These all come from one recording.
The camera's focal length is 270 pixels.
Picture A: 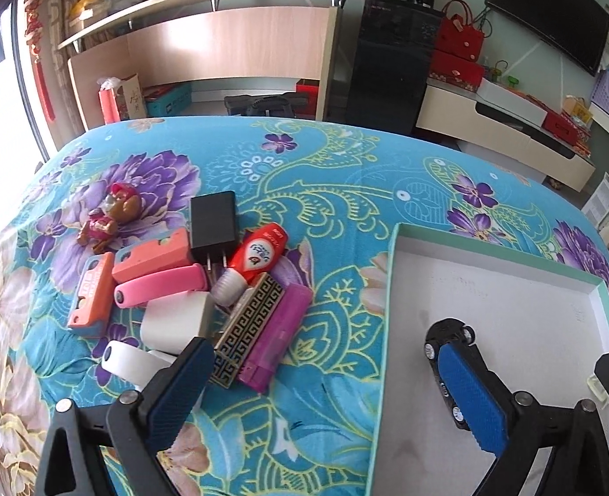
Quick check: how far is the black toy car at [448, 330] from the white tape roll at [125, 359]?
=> ~7 inches.
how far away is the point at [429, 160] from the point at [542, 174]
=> ~61 inches.
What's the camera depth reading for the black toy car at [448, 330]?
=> ~6 inches.
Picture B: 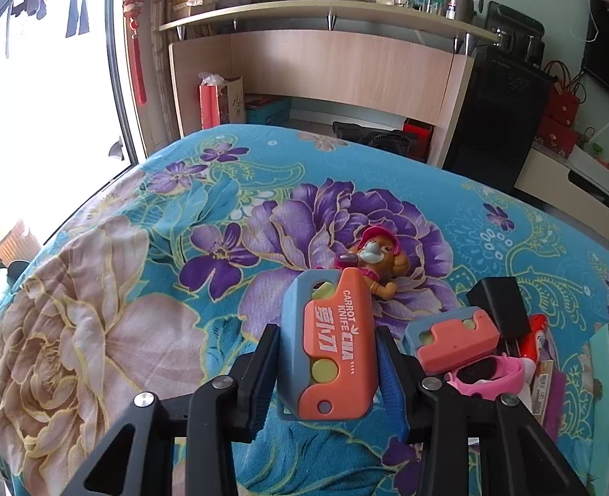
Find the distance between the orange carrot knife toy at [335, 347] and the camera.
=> ~4 inches.
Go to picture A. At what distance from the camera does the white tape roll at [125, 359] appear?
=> ~4 inches.
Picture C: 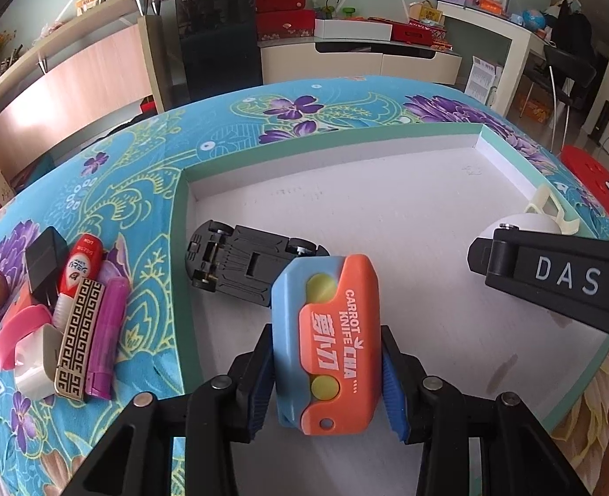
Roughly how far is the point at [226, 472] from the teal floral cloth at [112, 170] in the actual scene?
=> ~12 inches.
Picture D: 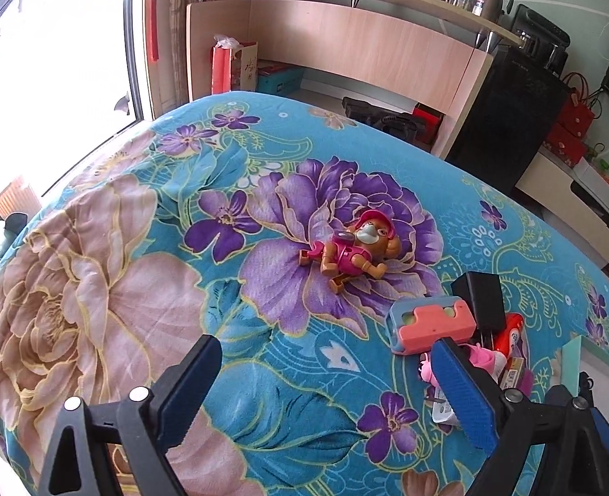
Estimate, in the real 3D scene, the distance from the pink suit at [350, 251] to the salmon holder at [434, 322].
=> ~3 inches.
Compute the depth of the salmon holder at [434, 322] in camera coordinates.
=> ~7 inches.
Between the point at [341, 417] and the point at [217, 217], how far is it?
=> ~7 inches.
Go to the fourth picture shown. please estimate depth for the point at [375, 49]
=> ~40 inches.
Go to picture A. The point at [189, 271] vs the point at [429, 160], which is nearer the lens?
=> The point at [189, 271].
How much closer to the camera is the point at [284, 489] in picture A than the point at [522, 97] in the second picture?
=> 23 inches.
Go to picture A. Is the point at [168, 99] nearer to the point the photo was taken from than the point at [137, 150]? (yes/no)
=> No.
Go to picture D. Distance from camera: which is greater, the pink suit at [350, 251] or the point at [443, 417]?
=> The pink suit at [350, 251].
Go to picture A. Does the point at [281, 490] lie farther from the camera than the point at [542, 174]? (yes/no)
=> No.
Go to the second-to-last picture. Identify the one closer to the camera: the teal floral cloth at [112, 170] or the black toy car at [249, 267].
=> The black toy car.
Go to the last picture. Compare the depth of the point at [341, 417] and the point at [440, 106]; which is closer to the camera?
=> The point at [341, 417].
